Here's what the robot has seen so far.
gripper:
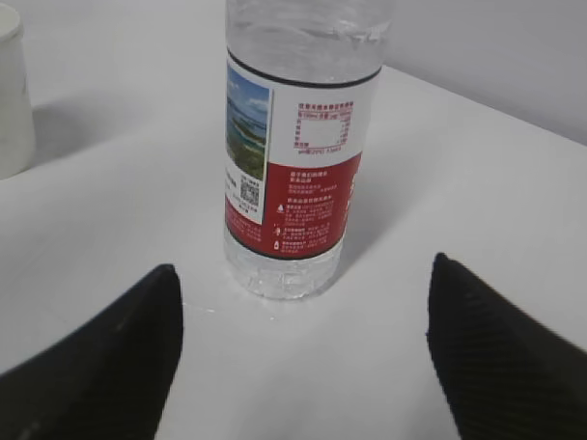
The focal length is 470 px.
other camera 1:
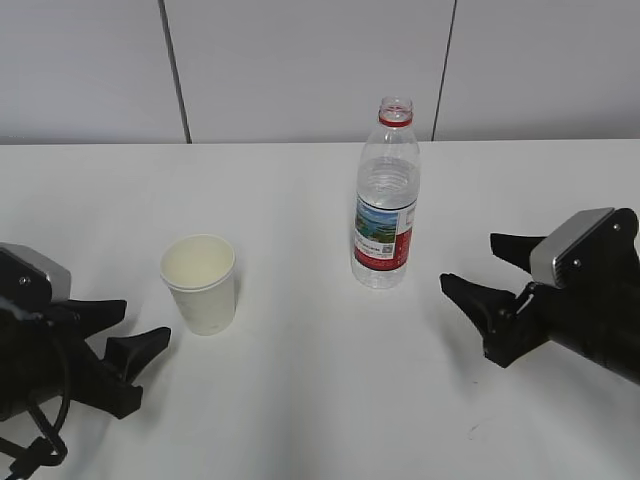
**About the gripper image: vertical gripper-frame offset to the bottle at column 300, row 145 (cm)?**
up 1.5 cm

